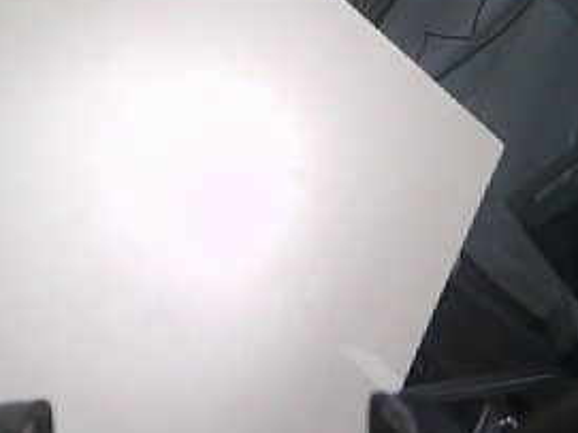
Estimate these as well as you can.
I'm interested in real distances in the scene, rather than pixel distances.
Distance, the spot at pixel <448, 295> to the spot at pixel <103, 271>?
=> 152.9 cm
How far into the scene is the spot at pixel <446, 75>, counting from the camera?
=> 180.6 cm
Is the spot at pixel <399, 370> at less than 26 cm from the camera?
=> no
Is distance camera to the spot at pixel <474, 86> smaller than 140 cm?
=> no
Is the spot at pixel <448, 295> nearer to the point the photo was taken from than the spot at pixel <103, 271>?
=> no
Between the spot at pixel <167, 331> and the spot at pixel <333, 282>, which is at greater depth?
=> the spot at pixel <333, 282>
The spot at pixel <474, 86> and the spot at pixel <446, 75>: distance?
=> 20.1 cm
